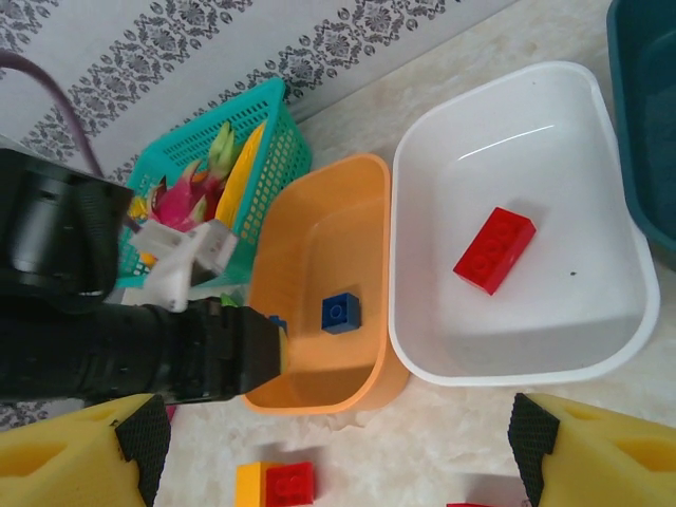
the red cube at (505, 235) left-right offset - 13 cm to the right
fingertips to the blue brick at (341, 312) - 30 cm
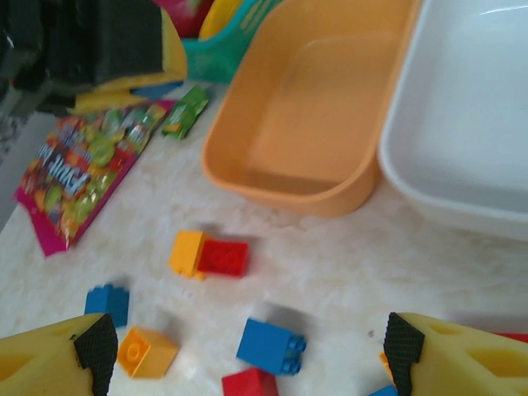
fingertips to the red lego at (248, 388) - 19 cm
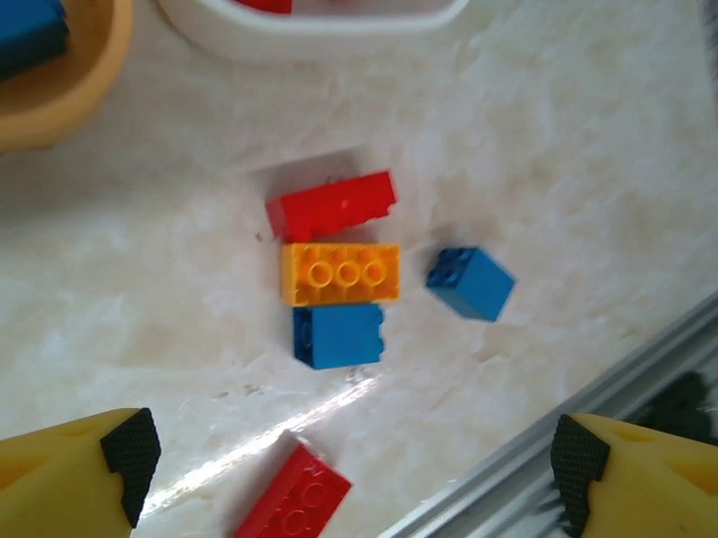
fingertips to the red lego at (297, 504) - 16 cm
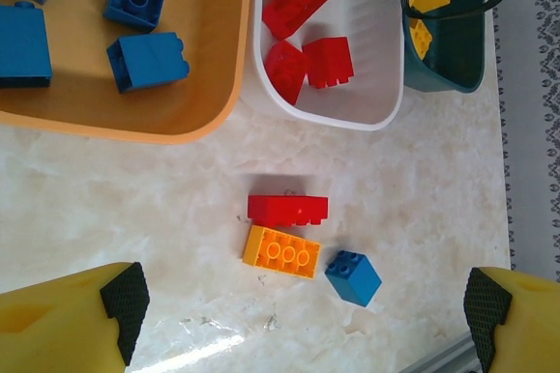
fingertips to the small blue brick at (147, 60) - 20 cm
